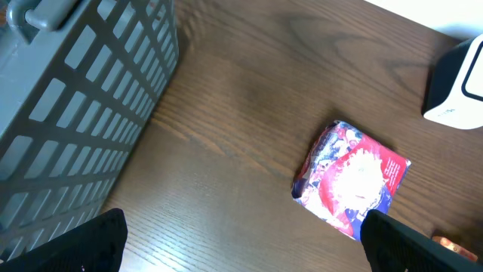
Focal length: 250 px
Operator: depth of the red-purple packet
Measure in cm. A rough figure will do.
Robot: 32 centimeters.
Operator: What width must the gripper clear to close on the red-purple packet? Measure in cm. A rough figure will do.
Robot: 12 centimeters.
